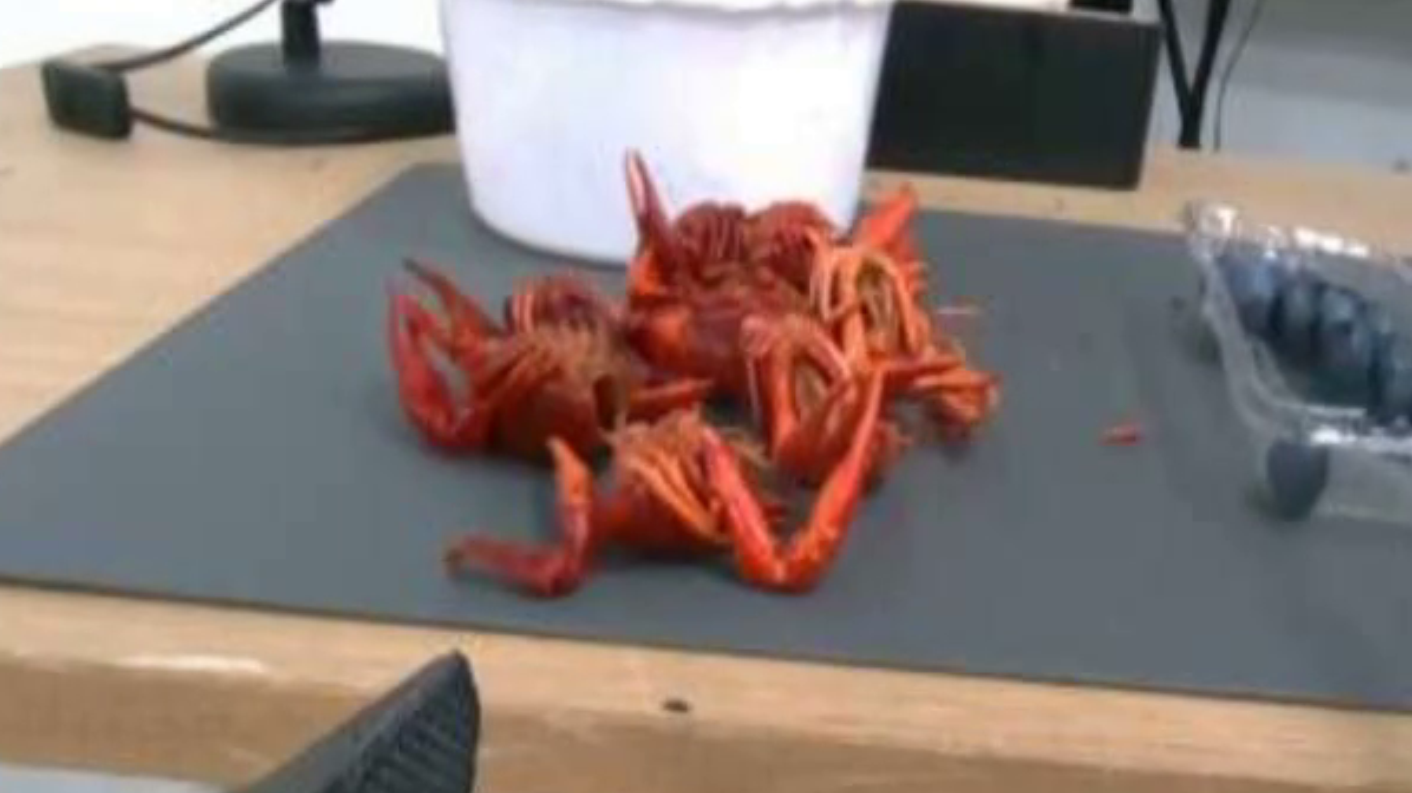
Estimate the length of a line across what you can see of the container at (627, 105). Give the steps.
Real size ≈ 18.7 cm
Opposite edges: (458, 112), (875, 96)
Apparent size = sqrt((875 - 458)^2 + (112 - 96)^2) = 417 px
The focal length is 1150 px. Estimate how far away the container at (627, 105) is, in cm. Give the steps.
Depth = focal length * real size / apparent size = 1150 * 18.7 / 417 = 51.6 cm
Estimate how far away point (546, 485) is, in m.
0.335
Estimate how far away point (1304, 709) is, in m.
0.272
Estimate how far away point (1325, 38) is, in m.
2.738
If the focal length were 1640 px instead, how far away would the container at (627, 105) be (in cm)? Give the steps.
Depth = focal length * real size / apparent size = 1640 * 18.7 / 417 = 73.5 cm
